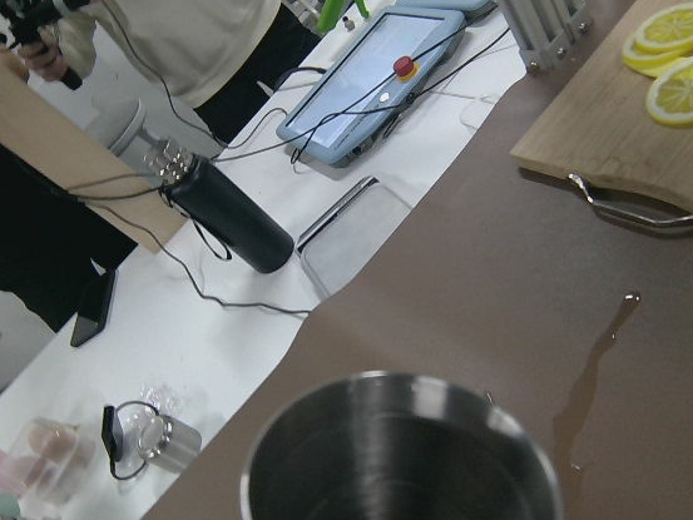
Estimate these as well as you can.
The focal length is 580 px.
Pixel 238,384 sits seven hundred thirteen millimetres from the camera.
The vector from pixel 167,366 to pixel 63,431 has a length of one hundred sixty-one millimetres.
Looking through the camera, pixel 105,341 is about nine hundred seventy-two millimetres away.
